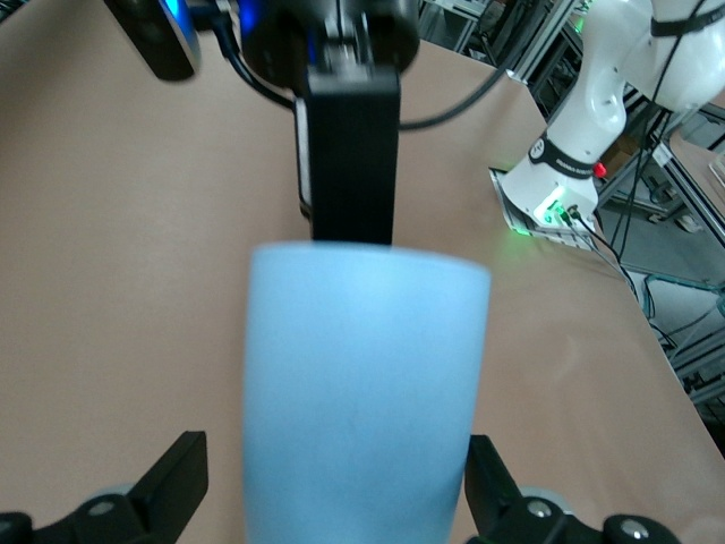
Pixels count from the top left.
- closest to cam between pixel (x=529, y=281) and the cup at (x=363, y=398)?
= cup at (x=363, y=398)
